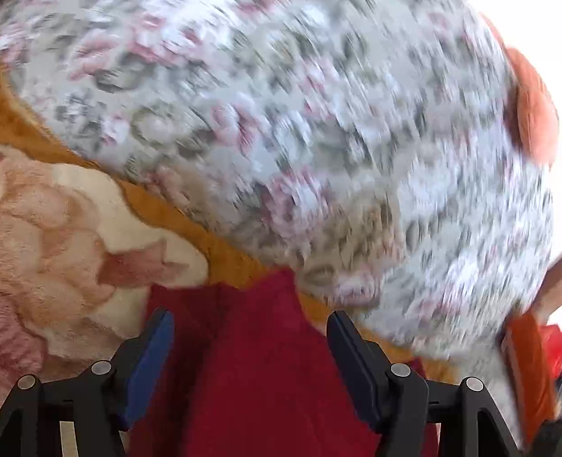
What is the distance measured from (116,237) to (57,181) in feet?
0.27

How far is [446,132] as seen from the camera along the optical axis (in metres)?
0.35

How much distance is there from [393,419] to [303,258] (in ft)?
0.97

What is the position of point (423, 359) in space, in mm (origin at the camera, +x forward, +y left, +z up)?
(490, -315, -270)

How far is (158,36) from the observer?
0.23 m

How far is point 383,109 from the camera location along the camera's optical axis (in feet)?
1.06

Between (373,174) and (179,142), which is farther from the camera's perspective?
(373,174)

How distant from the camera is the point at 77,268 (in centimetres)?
16.7

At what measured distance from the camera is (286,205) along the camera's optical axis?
0.32 metres

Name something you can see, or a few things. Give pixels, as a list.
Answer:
- orange-pink cushion (531, 107)
- dark red garment (253, 394)

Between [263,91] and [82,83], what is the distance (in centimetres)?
21.0

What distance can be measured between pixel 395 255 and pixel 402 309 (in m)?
0.11

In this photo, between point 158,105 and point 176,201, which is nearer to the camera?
point 158,105

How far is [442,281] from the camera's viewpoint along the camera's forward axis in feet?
1.41

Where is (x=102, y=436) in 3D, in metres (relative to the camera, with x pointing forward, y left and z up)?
(0.042, 0.041, -0.049)

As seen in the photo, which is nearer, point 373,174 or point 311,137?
point 311,137

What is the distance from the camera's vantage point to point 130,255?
0.704 feet

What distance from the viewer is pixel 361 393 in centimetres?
7.5
